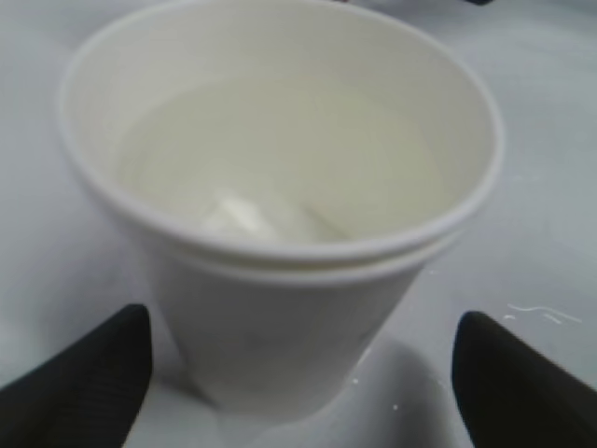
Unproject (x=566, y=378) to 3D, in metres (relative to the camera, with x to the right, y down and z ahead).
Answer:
(0.051, 0.032, 0.087)

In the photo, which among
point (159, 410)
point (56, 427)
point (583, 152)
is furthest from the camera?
point (583, 152)

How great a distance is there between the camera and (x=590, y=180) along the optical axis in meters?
0.21

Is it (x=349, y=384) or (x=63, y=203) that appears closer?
(x=349, y=384)

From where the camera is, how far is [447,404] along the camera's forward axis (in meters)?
0.13

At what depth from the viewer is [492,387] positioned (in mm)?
100

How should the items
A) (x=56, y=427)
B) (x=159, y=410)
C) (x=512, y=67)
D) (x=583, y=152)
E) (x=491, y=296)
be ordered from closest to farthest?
(x=56, y=427) → (x=159, y=410) → (x=491, y=296) → (x=583, y=152) → (x=512, y=67)

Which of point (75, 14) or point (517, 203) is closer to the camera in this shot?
point (517, 203)

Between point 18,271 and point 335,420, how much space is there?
0.348 feet

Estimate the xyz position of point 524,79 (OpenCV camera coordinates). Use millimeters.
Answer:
(132, -75, 270)

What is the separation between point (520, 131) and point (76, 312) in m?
0.21

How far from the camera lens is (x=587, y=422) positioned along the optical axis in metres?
0.07

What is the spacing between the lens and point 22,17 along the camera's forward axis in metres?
0.26

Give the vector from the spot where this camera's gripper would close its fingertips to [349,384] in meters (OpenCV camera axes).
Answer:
(0.012, 0.018, 0.010)

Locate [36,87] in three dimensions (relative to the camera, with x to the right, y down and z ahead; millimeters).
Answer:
(-121, -56, 214)

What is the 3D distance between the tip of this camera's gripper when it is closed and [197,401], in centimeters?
3.5

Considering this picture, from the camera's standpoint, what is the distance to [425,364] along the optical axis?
13.6 centimetres

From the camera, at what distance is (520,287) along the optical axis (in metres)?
0.16

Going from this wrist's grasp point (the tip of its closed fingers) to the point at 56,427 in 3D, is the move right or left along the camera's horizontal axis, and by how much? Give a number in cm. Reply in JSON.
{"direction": "left", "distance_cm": 4.2}

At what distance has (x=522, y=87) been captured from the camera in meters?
0.26

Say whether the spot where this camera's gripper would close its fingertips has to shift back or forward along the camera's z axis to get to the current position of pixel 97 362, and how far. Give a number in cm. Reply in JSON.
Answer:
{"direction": "back", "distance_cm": 3.0}

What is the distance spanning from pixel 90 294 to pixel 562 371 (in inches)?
4.99

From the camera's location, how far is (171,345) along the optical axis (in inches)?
5.26

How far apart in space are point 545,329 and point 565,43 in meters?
0.24

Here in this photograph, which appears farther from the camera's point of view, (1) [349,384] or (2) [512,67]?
(2) [512,67]

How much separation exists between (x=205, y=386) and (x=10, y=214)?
0.310ft

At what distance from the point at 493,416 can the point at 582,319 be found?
0.07 meters
